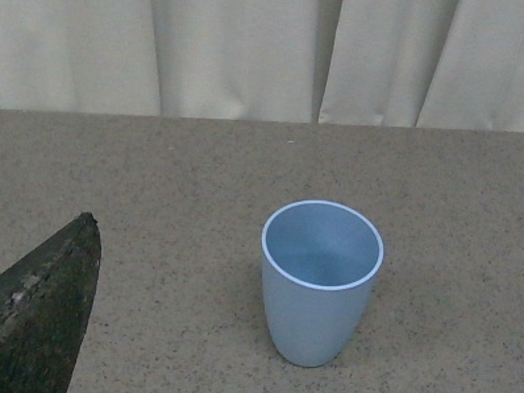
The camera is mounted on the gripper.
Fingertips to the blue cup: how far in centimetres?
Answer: ~29.7 centimetres
